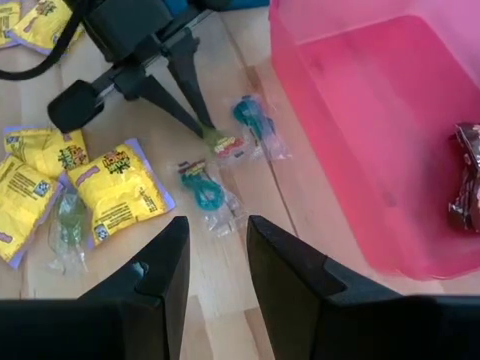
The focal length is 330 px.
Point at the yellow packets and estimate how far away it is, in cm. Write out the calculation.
Location: (117, 190)
Endpoints: (102, 155), (134, 223)
Span in the image = √((134 − 102)² + (223 − 155)²) = 75 px
True span ≈ 6.7 cm
Distance = focal length × true span / span in the image = 330 × 6.7 / 75 = 29.5 cm
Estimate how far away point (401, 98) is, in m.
0.301
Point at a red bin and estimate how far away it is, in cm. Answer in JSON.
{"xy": [347, 110], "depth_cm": 30.1}
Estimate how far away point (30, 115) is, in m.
0.331
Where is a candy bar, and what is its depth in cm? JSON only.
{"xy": [475, 179], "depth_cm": 24.2}
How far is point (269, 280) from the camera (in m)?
0.087
